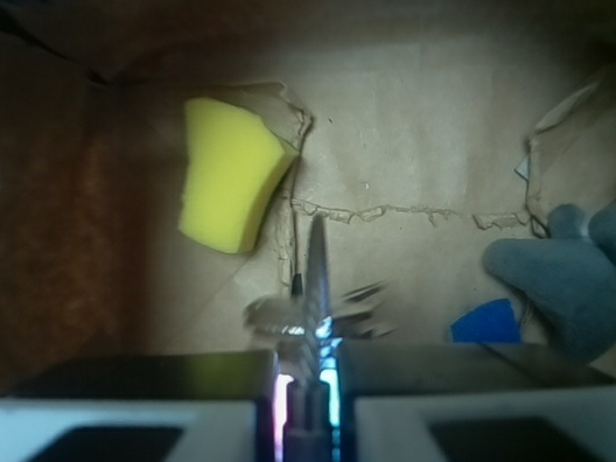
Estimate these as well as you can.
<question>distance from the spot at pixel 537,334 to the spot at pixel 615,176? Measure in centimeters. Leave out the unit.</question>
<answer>7.4</answer>
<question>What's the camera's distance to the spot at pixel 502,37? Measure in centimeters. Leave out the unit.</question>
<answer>16.0</answer>
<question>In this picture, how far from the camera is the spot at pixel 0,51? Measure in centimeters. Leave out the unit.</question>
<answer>11.5</answer>
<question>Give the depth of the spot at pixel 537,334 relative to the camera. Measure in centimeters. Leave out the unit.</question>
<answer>16.2</answer>
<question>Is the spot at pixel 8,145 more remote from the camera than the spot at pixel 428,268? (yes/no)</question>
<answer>No</answer>
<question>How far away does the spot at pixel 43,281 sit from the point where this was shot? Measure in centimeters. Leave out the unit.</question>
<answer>15.1</answer>
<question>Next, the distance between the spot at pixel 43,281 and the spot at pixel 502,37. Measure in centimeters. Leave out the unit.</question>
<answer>21.8</answer>
